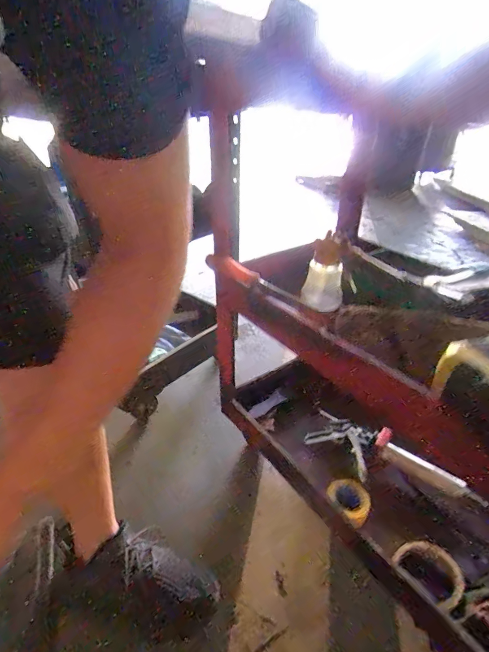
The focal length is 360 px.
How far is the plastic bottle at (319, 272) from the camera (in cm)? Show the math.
Endpoints: (329, 230), (328, 312)
Actual size: about 12.0 cm
Apparent size = sqrt((329 - 328)^2 + (312 - 230)^2) = 82 px
Distance from the camera = focal length * actual size / apparent size = 360 * 12.0 / 82 = 52.7 cm
